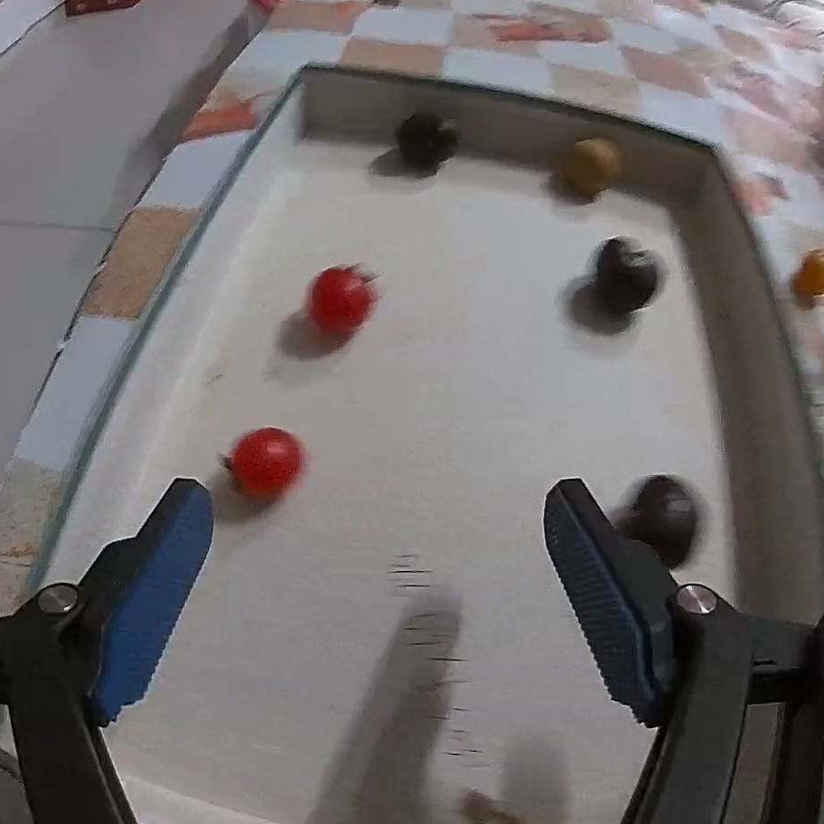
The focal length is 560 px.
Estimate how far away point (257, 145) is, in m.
0.21
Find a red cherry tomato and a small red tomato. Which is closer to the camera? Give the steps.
Red cherry tomato: at (264, 463), depth ≈ 14.3 cm
Small red tomato: at (339, 299), depth ≈ 17.6 cm
Depths: 14.3 < 17.6
Answer: red cherry tomato
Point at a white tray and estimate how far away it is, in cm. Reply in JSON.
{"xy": [379, 650], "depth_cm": 12.9}
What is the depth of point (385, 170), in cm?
24.7
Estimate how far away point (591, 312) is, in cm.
19.9
